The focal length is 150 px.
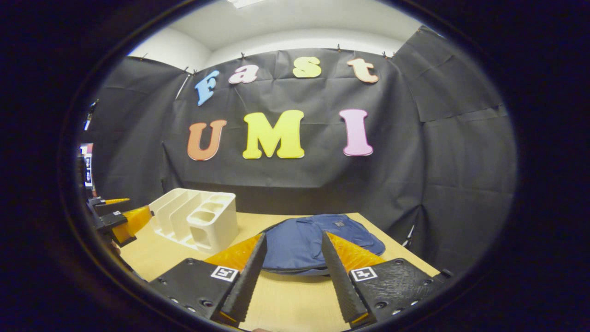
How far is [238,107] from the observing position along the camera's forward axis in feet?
2.804

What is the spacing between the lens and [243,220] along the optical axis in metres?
0.743

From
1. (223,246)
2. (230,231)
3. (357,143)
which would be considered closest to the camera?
(223,246)

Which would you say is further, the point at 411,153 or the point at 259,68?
the point at 259,68

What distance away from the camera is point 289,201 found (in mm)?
832

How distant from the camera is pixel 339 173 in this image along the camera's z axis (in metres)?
0.803

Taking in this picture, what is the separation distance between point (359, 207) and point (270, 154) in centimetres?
62.5

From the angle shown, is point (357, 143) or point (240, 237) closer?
point (240, 237)

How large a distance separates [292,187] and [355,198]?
0.368 metres

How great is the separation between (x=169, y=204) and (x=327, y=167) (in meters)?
0.811

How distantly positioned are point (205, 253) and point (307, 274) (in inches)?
13.62

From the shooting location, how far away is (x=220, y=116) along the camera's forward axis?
866 millimetres

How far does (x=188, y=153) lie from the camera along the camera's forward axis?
0.833m

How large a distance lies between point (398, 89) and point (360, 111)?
0.434 metres

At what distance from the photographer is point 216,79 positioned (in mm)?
823

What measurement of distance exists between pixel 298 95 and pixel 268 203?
2.548ft

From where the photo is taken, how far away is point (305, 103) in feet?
2.700

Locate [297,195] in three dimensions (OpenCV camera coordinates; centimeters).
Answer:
(2.2, 9.4, 82.5)

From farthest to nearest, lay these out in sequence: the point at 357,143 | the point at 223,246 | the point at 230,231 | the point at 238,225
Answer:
1. the point at 357,143
2. the point at 238,225
3. the point at 230,231
4. the point at 223,246

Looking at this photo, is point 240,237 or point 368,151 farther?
point 368,151

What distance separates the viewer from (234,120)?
85.9 centimetres

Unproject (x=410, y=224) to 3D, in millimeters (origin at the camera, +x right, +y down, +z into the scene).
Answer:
(745, 324, 711)

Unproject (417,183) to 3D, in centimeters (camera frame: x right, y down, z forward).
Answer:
(77.6, 2.7, 70.7)
